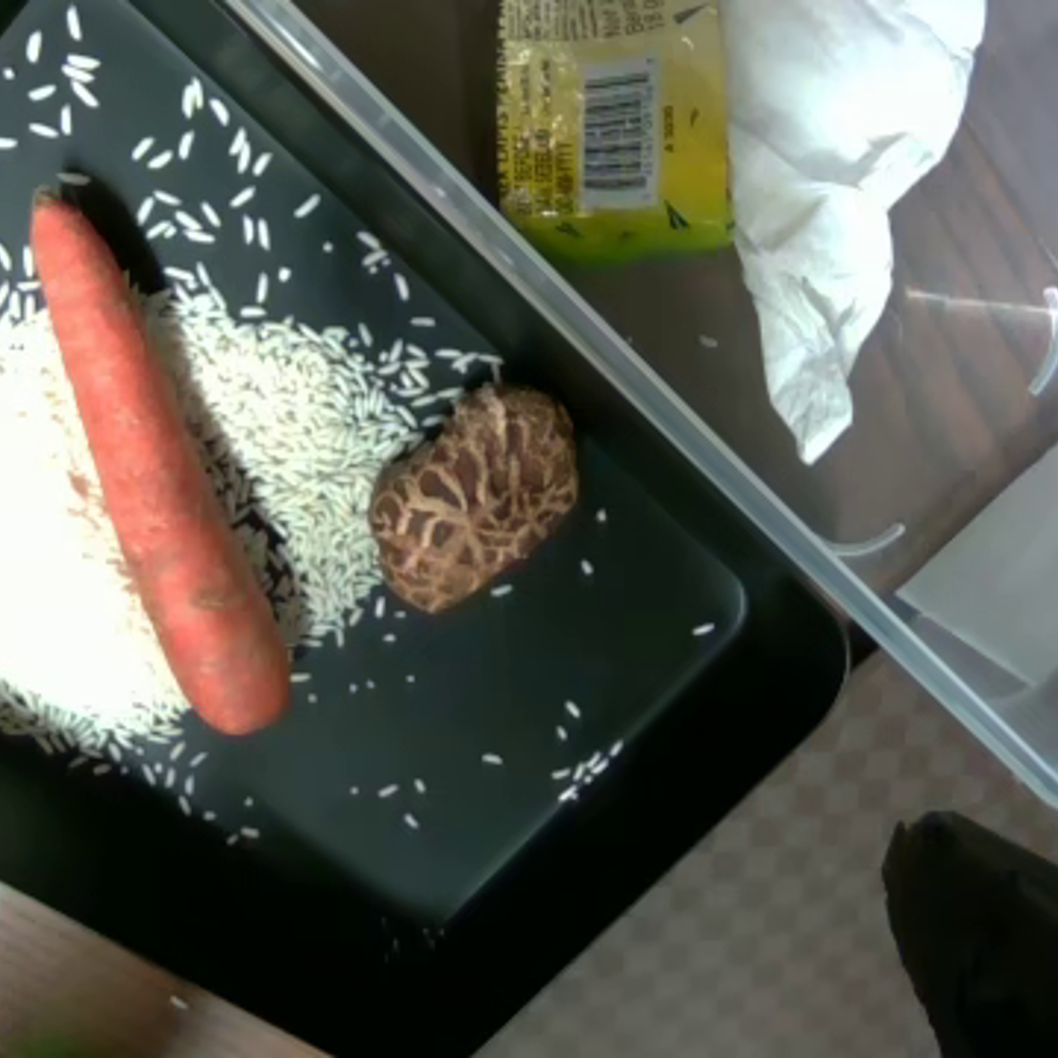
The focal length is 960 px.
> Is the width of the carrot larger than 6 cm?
nope
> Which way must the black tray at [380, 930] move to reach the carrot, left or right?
left
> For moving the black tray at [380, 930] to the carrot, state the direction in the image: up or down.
up
